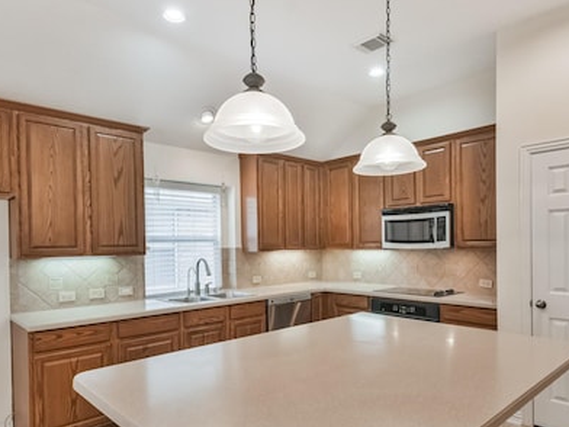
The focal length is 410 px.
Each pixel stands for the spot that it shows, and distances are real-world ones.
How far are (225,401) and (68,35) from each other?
9.25ft

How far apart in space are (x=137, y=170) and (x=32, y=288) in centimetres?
130

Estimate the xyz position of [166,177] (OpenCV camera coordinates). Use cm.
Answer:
(-121, -36, 434)

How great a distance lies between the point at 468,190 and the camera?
3781mm

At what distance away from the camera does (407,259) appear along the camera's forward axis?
4627mm

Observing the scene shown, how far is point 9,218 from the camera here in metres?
3.35

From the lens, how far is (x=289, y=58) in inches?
143

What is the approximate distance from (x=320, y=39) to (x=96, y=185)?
7.24 feet

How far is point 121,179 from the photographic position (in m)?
3.74

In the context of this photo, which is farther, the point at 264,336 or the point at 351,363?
the point at 264,336

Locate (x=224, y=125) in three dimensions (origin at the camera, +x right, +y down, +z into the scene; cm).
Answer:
(-24, -36, 173)

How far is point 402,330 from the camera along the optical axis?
2248 millimetres

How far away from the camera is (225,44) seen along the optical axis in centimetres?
337

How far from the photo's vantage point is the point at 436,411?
3.82ft

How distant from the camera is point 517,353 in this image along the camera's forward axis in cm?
173

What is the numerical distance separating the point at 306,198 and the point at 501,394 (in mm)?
3955

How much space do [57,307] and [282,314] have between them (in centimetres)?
204

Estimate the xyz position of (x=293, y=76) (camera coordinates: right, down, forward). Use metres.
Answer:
(0.10, -1.30, 4.00)

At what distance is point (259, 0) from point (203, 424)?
8.40 feet

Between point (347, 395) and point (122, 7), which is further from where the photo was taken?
point (122, 7)

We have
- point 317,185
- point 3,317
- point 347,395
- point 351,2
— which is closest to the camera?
point 347,395

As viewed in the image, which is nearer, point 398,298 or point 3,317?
point 3,317

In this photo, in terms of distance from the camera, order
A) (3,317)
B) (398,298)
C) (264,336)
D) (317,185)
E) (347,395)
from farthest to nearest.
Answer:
(317,185) > (398,298) > (3,317) > (264,336) > (347,395)
